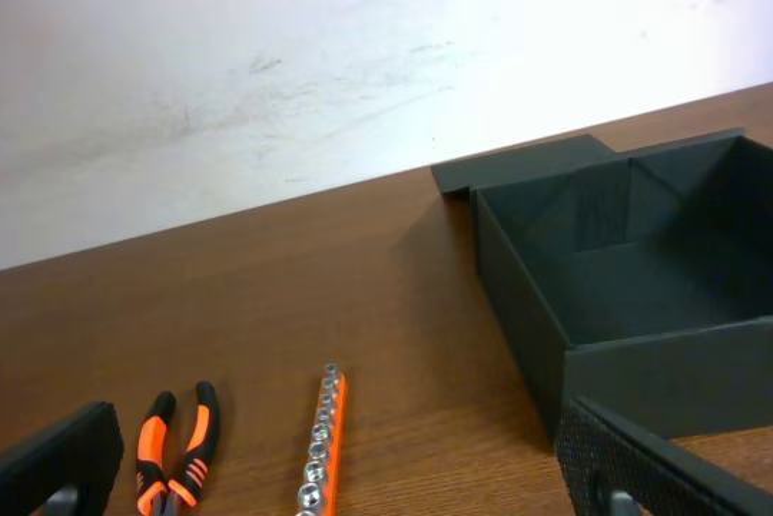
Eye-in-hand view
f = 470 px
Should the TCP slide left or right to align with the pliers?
Left
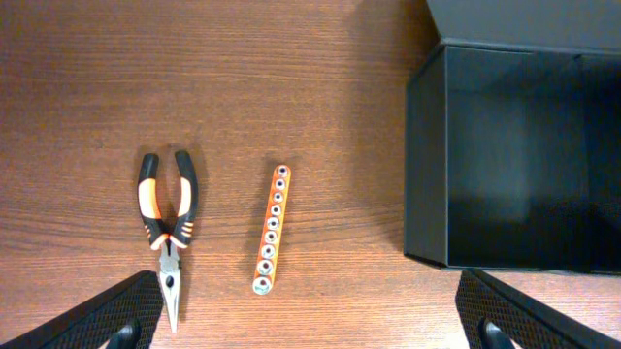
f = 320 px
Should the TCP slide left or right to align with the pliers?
Left
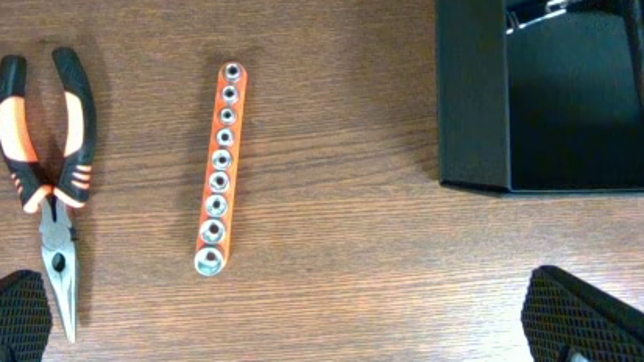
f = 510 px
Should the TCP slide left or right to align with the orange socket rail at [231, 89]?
Left
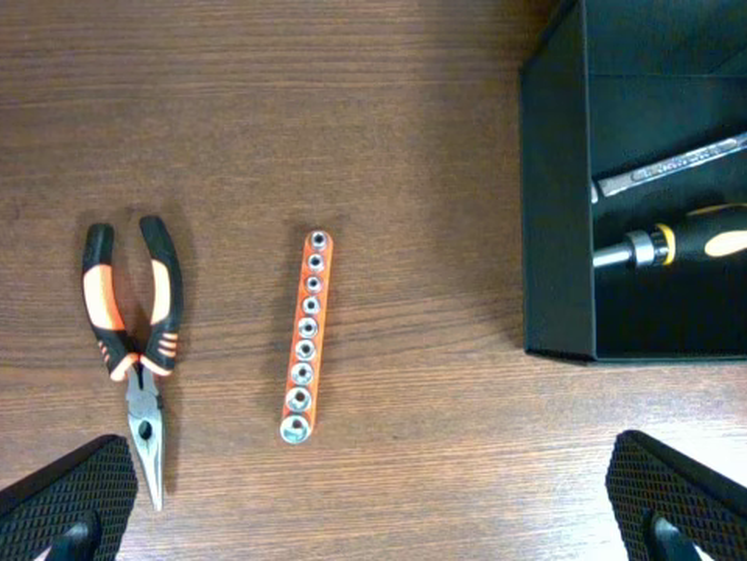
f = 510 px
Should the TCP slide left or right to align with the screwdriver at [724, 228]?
Right
